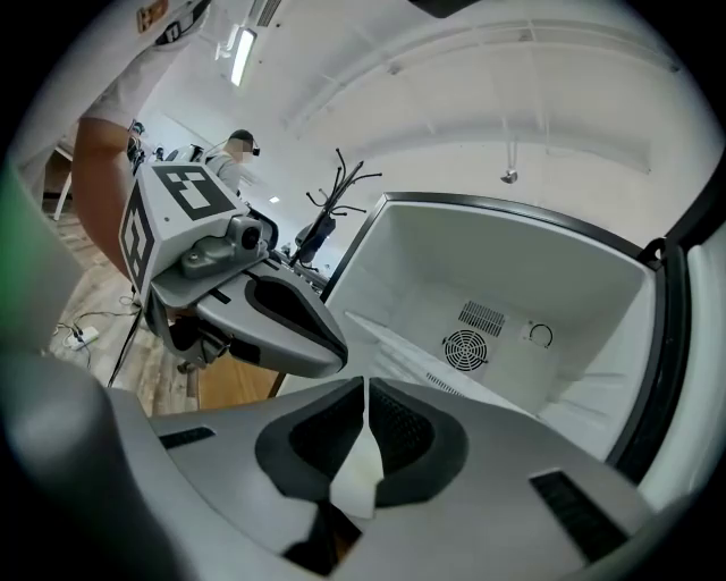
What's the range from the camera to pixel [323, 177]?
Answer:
426.1 cm
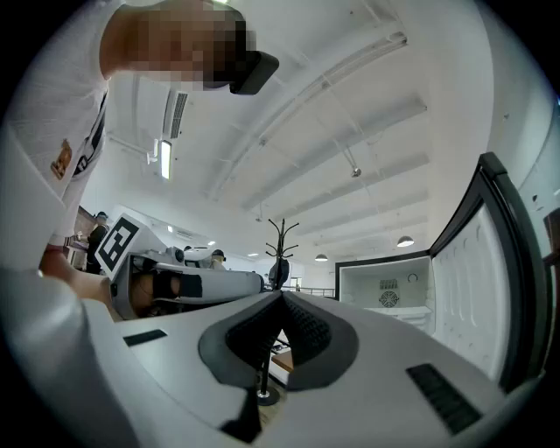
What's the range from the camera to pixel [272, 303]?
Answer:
8.9 cm
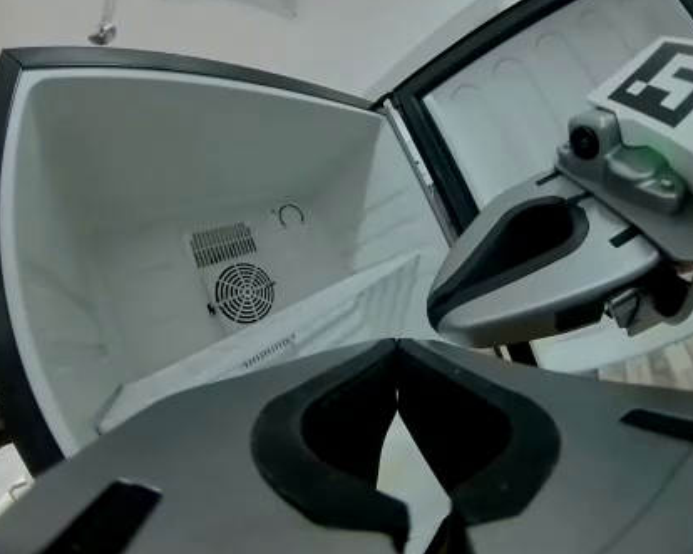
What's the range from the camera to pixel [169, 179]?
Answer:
24.3 cm
